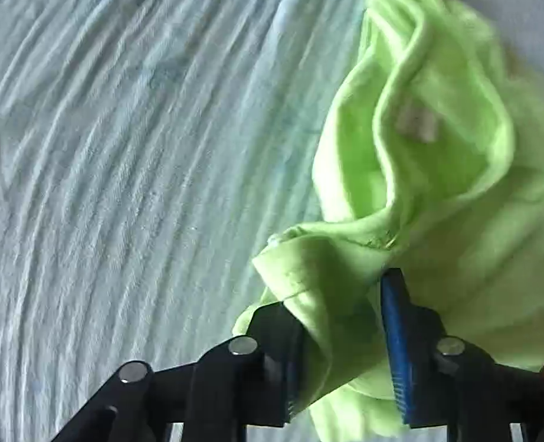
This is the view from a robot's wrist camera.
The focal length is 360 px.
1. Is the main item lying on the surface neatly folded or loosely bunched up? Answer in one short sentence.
It is loosely bunched up, with uneven folds.
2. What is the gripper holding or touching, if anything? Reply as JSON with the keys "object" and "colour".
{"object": "cloth garment", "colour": "lime green"}
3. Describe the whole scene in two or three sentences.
A black two-fingered gripper reaches in from the bottom of the view and pinches a fold of a lime green cloth garment. The garment lies rumpled on the right, on a blue-grey sheet with a ribbed, striped texture. The rest of the sheet, on the left, is bare.
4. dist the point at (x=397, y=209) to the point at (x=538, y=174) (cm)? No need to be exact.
The vector from the point at (x=397, y=209) to the point at (x=538, y=174) has a length of 13 centimeters.
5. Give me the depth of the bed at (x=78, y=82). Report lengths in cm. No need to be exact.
Judging by eye, the bed at (x=78, y=82) is 13 centimeters from the camera.
